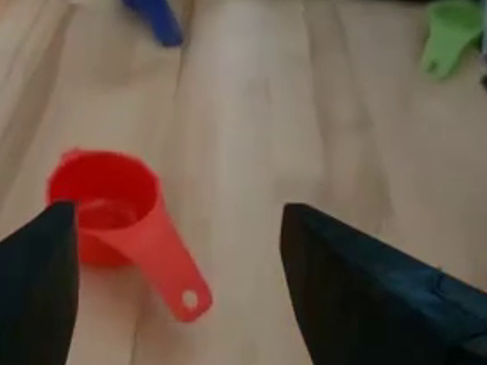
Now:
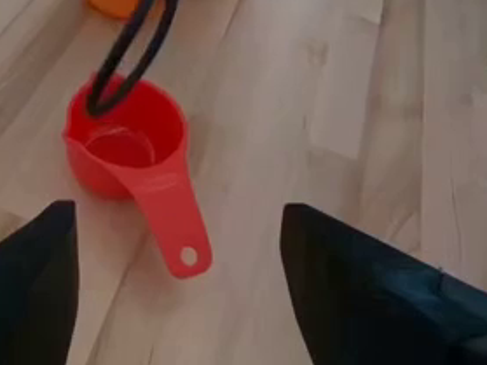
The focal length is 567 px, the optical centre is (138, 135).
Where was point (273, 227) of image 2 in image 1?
[263, 258]
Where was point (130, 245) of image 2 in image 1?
[133, 306]
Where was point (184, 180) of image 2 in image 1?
[169, 228]
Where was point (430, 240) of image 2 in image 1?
[409, 234]
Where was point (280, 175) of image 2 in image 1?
[257, 209]
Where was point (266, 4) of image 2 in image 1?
[205, 62]
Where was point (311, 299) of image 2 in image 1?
on the gripper
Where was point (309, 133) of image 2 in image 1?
[274, 165]
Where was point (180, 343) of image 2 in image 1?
out of view
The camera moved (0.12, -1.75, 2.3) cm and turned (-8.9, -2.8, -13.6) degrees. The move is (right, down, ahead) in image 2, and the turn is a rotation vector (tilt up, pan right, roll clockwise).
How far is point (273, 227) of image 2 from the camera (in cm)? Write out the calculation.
Same point in image 1: (263, 258)
Lens distortion: small
Corrected for the turn = (263, 258) rotated by (8.9, 2.8, 13.6) degrees = (267, 198)
Disparity in y = 198 - 227 = -29 px
Pixels from centre = 198 - 135 = 63 px
Depth = (focal length × move down - pixels from centre × move ahead) / disparity = (567 × (-1.75) - 63 × 2.3) / (-29) = (-992.25 - 144.9) / (-29) = -1137.15 / (-29) = 39.2 cm
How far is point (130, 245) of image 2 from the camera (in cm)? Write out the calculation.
Same point in image 1: (133, 306)
Lens distortion: small
Corrected for the turn = (133, 306) rotated by (8.9, 2.8, 13.6) degrees = (132, 212)
Disparity in y = 212 - 245 = -33 px
Pixels from centre = 212 - 135 = 77 px
Depth = (focal length × move down - pixels from centre × move ahead) / disparity = (567 × (-1.75) - 77 × 2.3) / (-33) = (-992.25 - 177.1) / (-33) = -1169.35 / (-33) = 35.4 cm
